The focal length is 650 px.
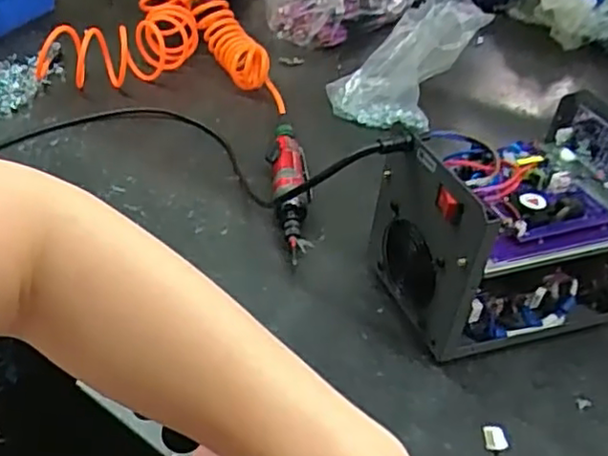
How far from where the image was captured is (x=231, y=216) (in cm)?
80.7

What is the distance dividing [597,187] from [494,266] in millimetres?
144

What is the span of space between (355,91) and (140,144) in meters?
0.336

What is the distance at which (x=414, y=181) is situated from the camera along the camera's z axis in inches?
25.05

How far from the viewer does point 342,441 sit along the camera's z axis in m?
0.275

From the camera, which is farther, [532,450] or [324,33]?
[324,33]

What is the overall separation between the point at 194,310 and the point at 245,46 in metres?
0.825

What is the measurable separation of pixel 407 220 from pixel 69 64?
2.239 ft

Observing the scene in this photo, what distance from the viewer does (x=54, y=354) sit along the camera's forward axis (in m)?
0.289

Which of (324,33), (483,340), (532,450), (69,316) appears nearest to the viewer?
(69,316)

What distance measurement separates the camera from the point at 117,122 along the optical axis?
0.949 m

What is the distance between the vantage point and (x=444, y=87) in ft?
3.736

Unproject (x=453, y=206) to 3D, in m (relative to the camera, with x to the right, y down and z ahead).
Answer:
(0.120, -0.018, 0.580)

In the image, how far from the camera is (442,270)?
0.623 meters

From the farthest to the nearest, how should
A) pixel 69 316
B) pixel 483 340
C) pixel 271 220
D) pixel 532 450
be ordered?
pixel 271 220, pixel 483 340, pixel 532 450, pixel 69 316

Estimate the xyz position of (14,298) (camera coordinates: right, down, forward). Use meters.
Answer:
(-0.130, 0.032, 0.273)

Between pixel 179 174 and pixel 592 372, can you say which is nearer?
pixel 592 372

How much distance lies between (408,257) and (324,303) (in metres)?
0.103

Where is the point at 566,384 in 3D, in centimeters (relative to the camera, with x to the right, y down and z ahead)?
(23.7, 14.6, 67.2)

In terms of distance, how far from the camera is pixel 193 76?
3.547ft

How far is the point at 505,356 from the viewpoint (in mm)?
685

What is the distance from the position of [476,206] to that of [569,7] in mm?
819

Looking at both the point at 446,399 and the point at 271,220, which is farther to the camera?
the point at 271,220
